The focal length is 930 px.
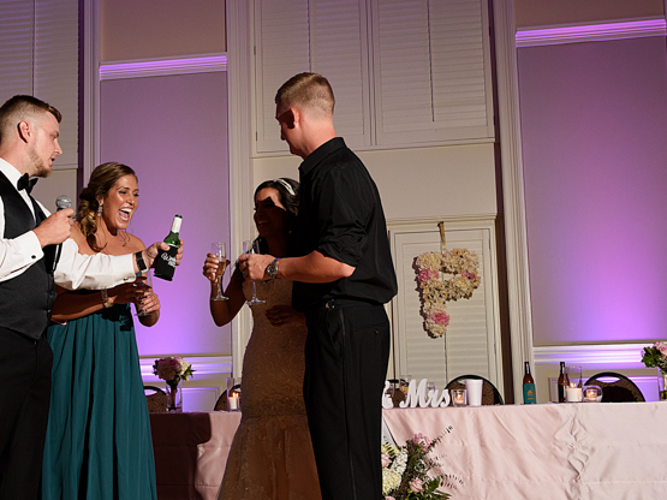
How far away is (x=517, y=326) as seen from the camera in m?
6.93

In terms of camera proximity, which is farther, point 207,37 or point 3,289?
point 207,37

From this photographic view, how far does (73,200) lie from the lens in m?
7.48

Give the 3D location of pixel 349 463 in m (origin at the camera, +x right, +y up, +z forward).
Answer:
(0.04, -0.63, 2.76)

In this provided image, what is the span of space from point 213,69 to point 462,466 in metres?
4.03

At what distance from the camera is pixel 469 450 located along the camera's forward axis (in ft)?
14.6

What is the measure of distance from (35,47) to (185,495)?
4623 mm

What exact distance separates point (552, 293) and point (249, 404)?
4015 mm

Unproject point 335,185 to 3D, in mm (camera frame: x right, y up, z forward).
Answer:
(6, 194, 2830)

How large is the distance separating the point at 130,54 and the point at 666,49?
405cm

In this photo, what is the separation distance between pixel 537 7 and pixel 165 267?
4.92m

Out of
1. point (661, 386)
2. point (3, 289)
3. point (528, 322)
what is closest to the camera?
point (3, 289)

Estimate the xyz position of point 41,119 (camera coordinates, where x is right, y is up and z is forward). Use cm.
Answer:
(-92, 41, 288)

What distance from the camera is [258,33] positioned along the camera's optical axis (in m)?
7.47

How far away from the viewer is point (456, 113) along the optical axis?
727cm

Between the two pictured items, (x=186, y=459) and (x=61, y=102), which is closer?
(x=186, y=459)

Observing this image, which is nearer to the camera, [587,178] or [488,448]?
[488,448]

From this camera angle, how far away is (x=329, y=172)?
2.85 meters

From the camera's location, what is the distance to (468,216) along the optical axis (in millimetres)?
7178

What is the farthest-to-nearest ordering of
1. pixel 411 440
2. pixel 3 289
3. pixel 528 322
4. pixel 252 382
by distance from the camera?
pixel 528 322 > pixel 411 440 > pixel 252 382 > pixel 3 289

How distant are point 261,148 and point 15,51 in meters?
2.30

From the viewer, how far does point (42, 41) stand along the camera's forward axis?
7.65 metres

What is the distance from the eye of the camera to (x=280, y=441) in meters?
3.29
